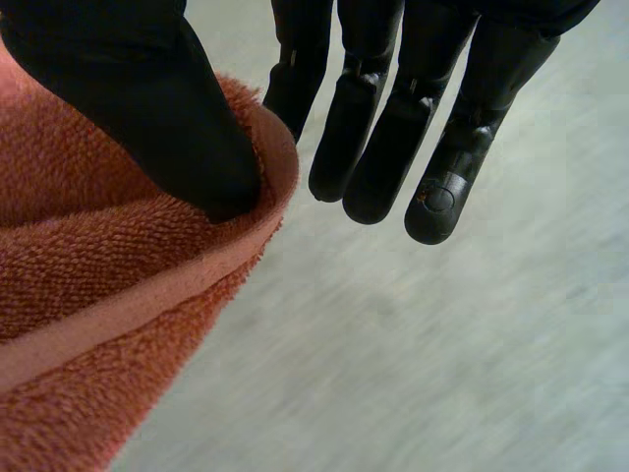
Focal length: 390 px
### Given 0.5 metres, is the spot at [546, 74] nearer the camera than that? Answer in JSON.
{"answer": false}

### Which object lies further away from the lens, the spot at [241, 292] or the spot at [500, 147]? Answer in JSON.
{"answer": "spot at [500, 147]"}

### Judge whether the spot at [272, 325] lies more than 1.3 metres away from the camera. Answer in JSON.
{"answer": false}

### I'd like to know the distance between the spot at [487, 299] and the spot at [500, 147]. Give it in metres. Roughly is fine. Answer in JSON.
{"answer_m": 0.28}

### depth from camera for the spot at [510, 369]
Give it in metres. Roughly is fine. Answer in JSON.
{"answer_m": 0.57}

